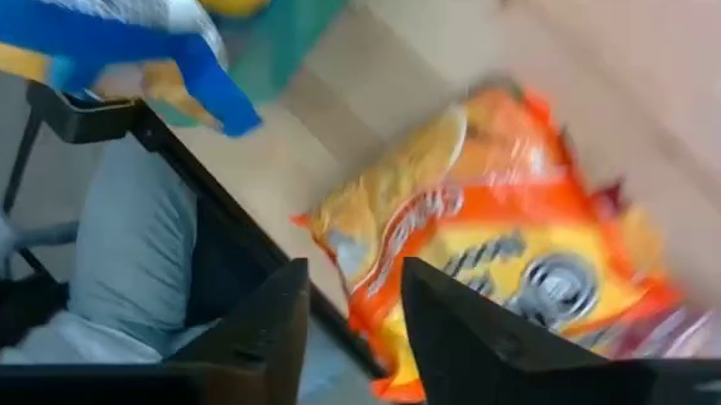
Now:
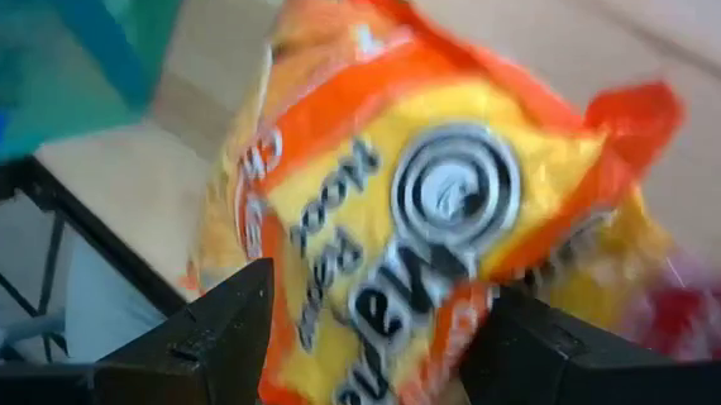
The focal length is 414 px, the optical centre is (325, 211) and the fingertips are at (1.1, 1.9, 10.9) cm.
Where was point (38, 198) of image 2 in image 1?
[146, 139]
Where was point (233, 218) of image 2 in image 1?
[386, 214]
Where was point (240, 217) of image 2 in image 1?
[396, 218]
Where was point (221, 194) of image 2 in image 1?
[384, 196]
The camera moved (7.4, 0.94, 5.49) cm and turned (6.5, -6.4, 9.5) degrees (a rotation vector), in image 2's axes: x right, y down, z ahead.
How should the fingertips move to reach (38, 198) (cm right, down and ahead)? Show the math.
In image 1: (146, 139)
Lens distortion: small
Without the rotation = (146, 139) rotated by (-6.5, 6.4, -9.5) degrees = (195, 214)
Disparity in x = 195 - 38 = 157 px
Pixels from centre = 195 - 325 = -130 px
Depth = (focal length * move right - pixels from centre * move ahead) / disparity = (414 * 7.4 - (-130) * 5.49) / 157 = (3063.6 - (-713.7)) / 157 = 3777.3 / 157 = 24.1 cm
Right of the camera: about -17.0 cm
Down from the camera: about -0.8 cm
From the fingertips = (right, down, depth) - fingertips = (-17.0, -0.8, 24.1) - (1.1, 1.9, 10.9) = (-18.1, -2.7, 13.2) cm
Would the fingertips close on that exact spot? no
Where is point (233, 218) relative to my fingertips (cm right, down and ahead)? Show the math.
In image 1: (386, 214)
Lens distortion: small
Without the rotation = (386, 214) rotated by (-6.5, 6.4, -9.5) degrees = (438, 247)
Disparity in x = 438 - 233 = 205 px
Pixels from centre = 438 - 325 = 113 px
Depth = (focal length * move right - pixels from centre * move ahead) / disparity = (414 * 7.4 - 113 * 5.49) / 205 = (3063.6 - 620.37) / 205 = 2443.23 / 205 = 11.9 cm
Right of the camera = (x - centre x) * depth / focal length = (233 - 325) * 11.9 / 414 = -2.6 cm
Down from the camera = (y - centre y) * depth / focal length = (218 - 211) * 11.9 / 414 = 0.2 cm
From the fingertips = (right, down, depth) - fingertips = (-2.6, 0.2, 11.9) - (1.1, 1.9, 10.9) = (-3.7, -1.7, 1.0) cm
Would the fingertips close on that exact spot? maybe
